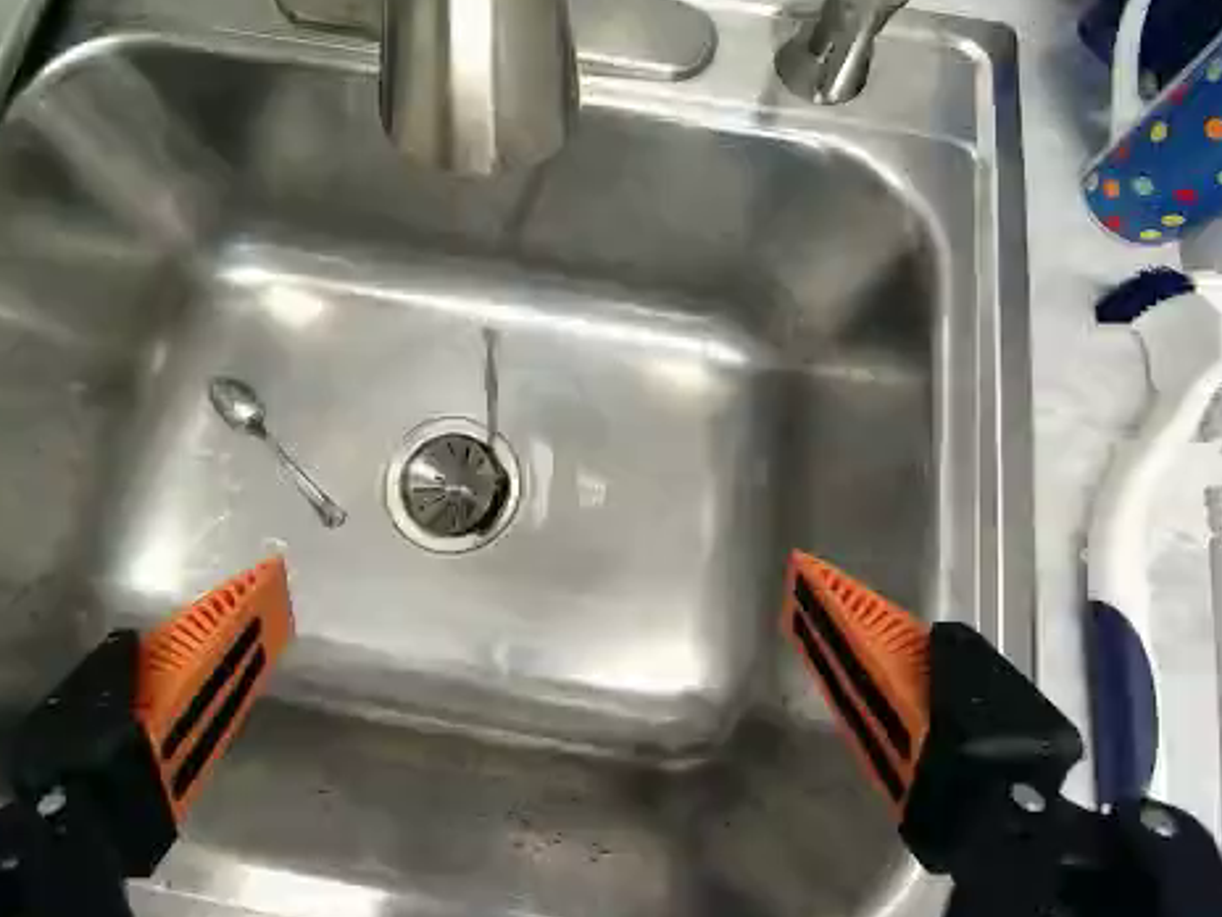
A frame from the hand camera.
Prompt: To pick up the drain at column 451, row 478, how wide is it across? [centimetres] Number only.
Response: 11.0

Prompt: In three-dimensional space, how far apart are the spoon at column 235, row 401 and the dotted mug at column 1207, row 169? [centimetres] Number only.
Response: 61.8

